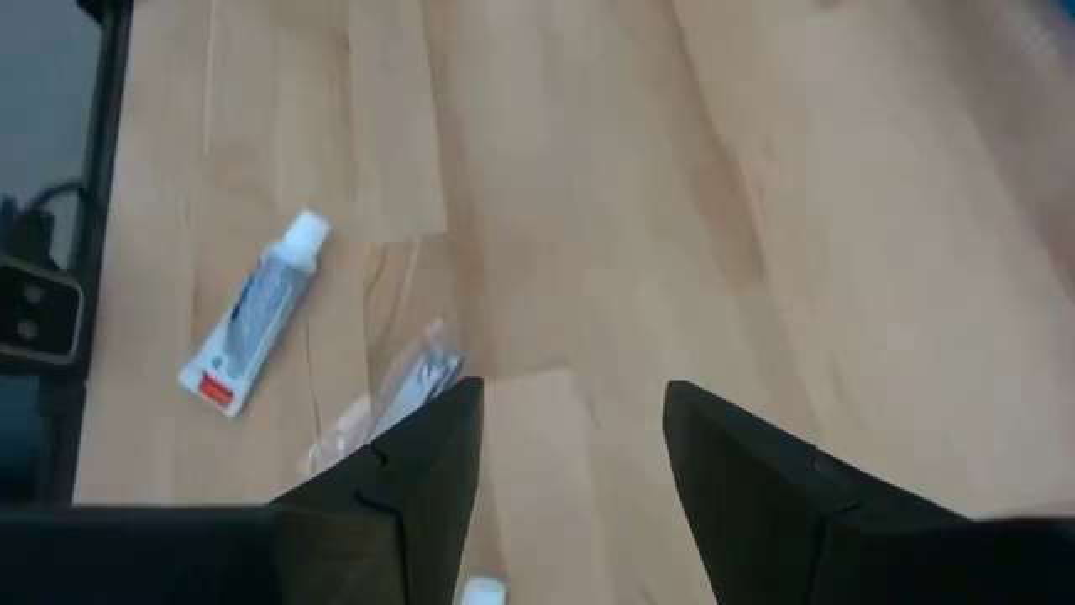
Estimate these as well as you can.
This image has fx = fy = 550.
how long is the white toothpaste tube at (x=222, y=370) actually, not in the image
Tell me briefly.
A ruler laid along the white toothpaste tube at (x=222, y=370) would read about 9.9 centimeters.
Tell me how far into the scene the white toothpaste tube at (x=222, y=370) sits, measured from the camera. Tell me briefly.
From the lens, the white toothpaste tube at (x=222, y=370) is about 25.3 centimeters away.
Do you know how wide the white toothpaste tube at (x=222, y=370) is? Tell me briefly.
The physical width of the white toothpaste tube at (x=222, y=370) comes out to 2.5 centimeters.
